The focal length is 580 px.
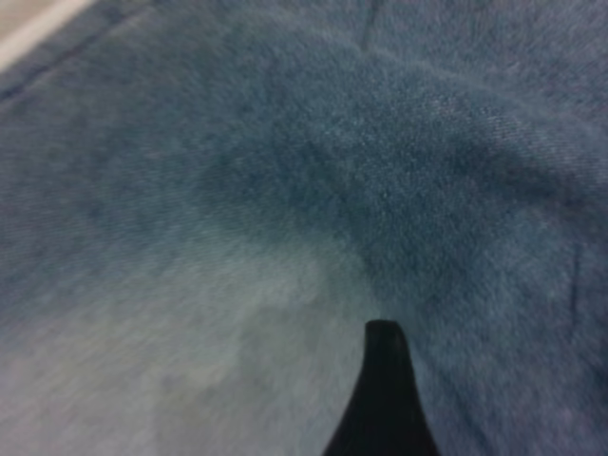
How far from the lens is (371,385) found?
98 millimetres

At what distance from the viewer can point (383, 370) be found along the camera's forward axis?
0.103 m

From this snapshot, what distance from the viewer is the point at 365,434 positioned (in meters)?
0.084

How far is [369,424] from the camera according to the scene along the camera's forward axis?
87mm

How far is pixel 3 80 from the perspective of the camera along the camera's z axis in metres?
0.195
